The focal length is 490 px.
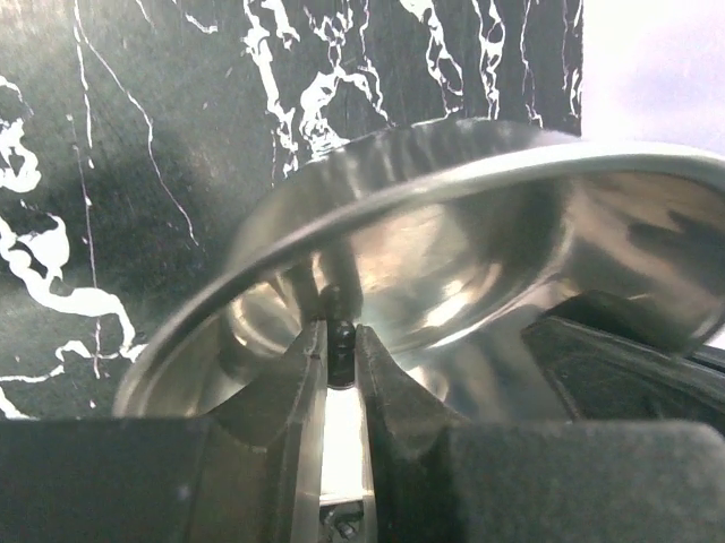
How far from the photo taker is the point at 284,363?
4.18 inches

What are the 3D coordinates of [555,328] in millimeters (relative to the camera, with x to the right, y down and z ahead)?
(58, 17, 149)

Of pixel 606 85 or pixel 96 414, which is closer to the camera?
pixel 96 414

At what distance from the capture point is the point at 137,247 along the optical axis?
0.20 meters

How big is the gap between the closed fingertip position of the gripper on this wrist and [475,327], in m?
0.05

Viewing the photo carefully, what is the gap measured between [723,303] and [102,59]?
8.05 inches

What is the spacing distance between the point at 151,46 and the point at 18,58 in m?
0.04

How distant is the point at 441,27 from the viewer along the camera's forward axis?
0.28 metres

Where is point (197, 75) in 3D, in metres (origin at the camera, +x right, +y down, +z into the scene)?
(-0.067, -0.080, 0.198)

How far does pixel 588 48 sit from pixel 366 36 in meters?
0.23

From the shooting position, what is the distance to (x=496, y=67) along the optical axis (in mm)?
325

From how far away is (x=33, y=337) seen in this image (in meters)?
0.18

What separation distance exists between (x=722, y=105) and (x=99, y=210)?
41.7 centimetres

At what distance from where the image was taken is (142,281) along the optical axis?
20.8 cm

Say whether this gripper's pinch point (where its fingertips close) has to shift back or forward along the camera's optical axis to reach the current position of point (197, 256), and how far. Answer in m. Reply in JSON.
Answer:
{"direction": "forward", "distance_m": 0.072}

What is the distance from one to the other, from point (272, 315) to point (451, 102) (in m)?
0.22

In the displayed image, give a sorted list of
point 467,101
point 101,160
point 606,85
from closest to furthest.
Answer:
point 101,160 → point 467,101 → point 606,85

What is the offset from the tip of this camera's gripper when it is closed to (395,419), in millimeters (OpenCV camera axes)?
(12, 4, -72)

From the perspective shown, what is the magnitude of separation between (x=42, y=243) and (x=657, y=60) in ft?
1.37

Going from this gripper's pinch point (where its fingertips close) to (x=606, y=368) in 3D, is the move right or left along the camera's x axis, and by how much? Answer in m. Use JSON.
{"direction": "right", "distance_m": 0.076}

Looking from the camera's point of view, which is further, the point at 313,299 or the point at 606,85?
the point at 606,85

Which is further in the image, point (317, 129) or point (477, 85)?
point (477, 85)

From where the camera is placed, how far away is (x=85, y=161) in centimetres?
18.0

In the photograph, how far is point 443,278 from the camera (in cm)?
16.0

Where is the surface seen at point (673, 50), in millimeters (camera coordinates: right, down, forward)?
(226, -161, 363)

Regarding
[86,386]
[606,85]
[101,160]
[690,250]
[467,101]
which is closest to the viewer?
[690,250]

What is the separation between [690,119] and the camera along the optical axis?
0.38 meters
